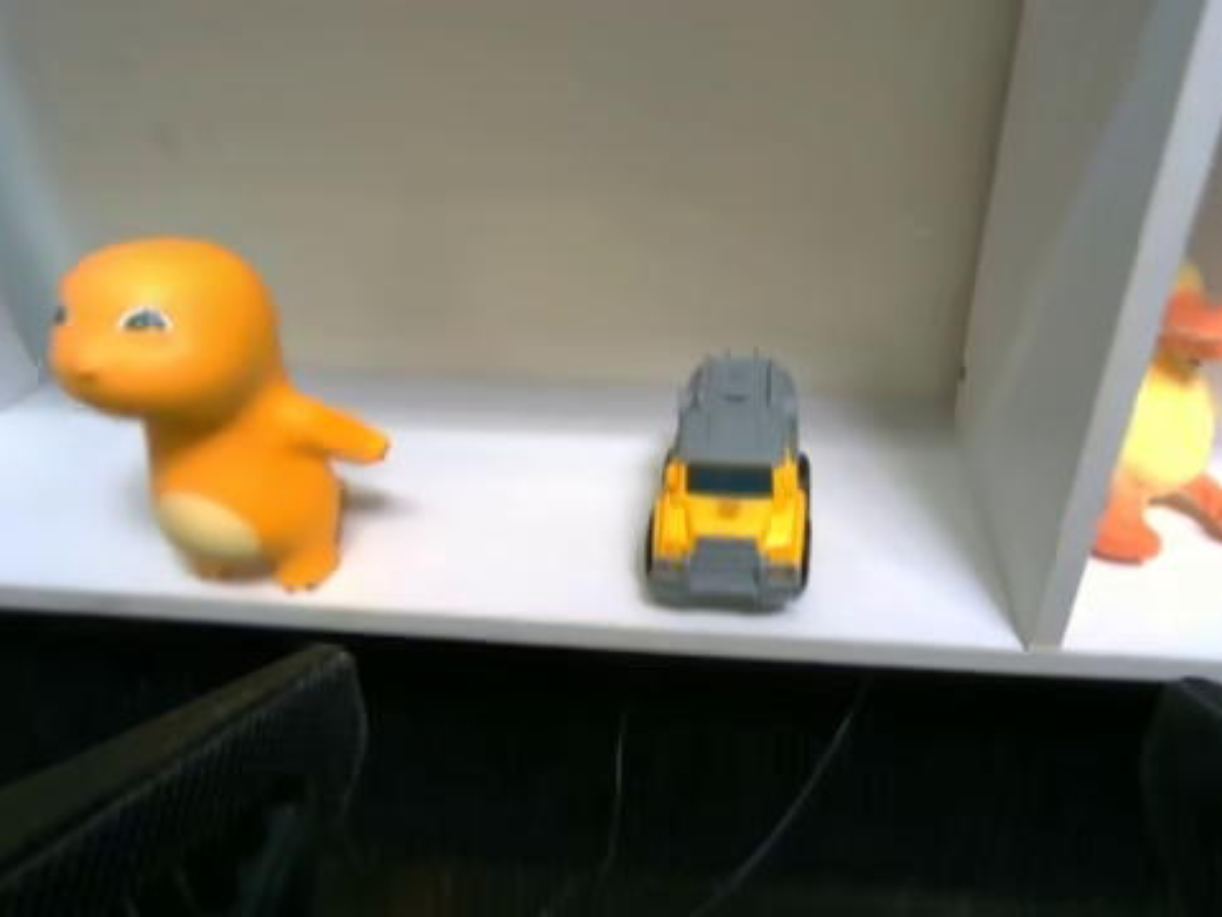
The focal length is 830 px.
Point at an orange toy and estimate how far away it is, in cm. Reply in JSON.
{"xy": [166, 357], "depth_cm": 25.5}
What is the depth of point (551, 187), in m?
0.42
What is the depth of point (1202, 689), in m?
0.09
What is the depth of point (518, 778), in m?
0.36
